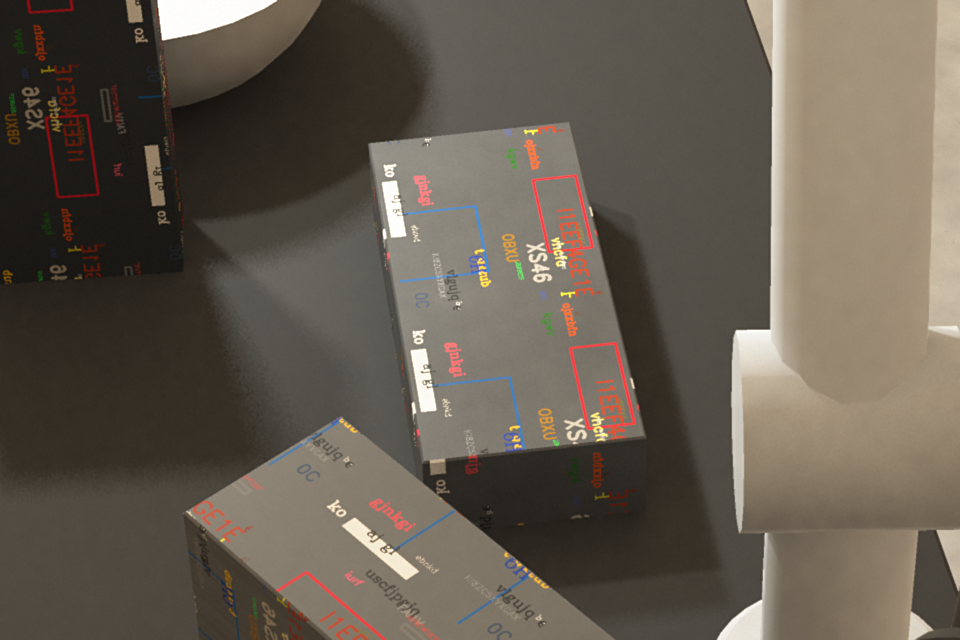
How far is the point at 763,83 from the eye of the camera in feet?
4.795

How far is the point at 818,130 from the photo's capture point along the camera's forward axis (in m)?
1.021

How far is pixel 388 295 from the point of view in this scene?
1349 millimetres

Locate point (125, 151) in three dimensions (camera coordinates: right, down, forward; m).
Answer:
(-0.143, -0.068, 1.334)

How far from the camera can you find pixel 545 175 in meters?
1.358

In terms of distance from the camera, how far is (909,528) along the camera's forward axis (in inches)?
42.46

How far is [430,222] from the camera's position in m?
1.338

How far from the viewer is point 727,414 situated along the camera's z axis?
1.310 m

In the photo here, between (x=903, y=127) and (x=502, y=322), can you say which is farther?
(x=502, y=322)

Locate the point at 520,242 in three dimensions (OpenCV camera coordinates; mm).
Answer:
(16, -31, 1328)

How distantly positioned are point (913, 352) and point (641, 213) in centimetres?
35.7

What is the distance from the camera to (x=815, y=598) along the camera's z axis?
1.105 m

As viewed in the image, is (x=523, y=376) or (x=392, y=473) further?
(x=523, y=376)

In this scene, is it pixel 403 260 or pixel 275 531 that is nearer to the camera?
pixel 275 531

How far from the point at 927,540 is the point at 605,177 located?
0.806ft

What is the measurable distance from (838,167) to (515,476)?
0.882 ft

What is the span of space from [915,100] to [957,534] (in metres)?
1.448

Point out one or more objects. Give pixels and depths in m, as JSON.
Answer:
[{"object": "box", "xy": [506, 327], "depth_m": 1.291}]
